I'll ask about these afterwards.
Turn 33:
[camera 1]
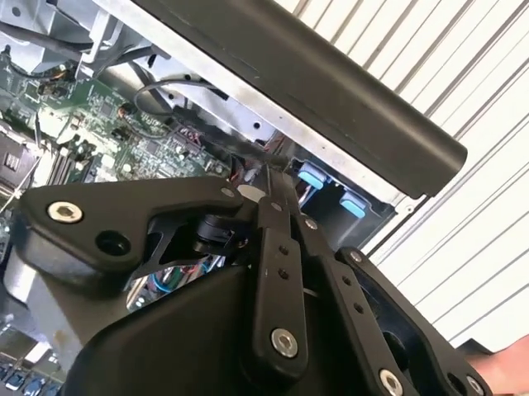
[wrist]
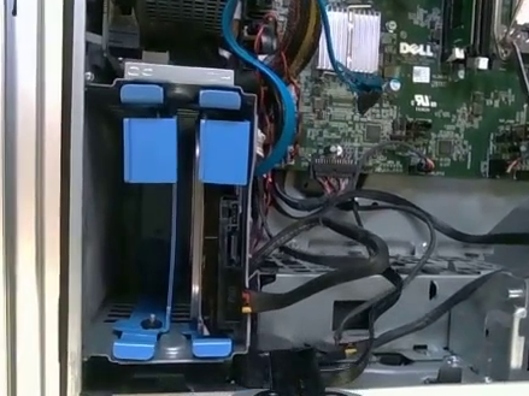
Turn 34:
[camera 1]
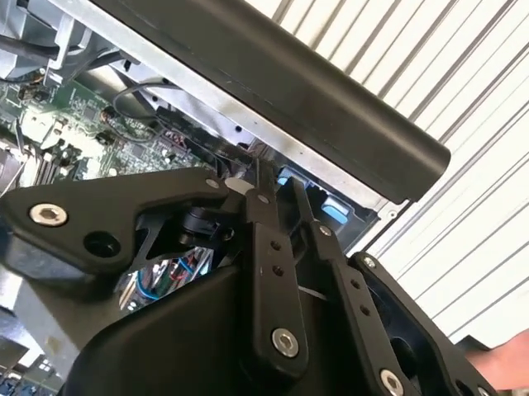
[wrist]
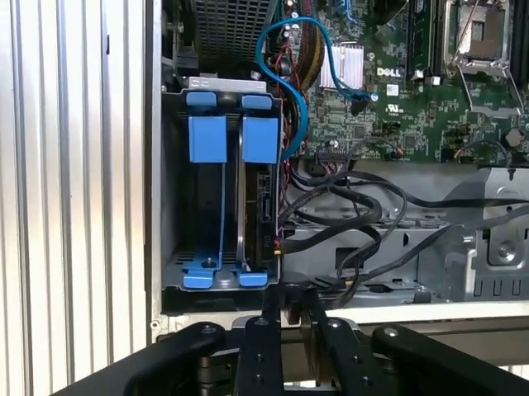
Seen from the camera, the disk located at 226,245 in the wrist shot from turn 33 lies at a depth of 20 cm.
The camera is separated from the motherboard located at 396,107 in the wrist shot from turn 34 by 35 cm.
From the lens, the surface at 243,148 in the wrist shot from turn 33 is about 20 cm away.
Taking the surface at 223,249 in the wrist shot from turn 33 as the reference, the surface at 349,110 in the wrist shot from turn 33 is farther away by 15 cm.
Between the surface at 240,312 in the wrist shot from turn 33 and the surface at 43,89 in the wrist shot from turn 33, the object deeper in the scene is the surface at 43,89 in the wrist shot from turn 33.
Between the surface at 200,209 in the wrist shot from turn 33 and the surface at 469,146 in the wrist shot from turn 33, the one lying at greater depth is the surface at 469,146 in the wrist shot from turn 33.
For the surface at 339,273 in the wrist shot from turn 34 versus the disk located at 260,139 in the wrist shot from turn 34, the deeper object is the surface at 339,273 in the wrist shot from turn 34.
